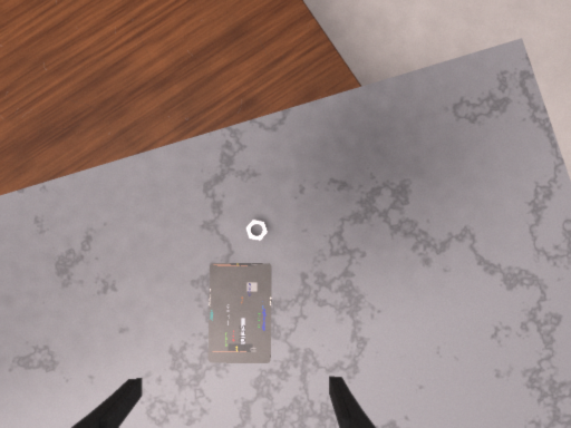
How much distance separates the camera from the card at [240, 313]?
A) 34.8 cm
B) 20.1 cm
A)
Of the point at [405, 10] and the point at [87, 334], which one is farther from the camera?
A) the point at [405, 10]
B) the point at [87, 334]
A)
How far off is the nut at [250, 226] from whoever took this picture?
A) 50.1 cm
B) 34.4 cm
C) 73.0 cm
B)
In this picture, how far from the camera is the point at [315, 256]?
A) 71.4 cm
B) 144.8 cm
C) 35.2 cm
C)
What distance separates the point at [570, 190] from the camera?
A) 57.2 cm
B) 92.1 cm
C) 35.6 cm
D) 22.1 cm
C)
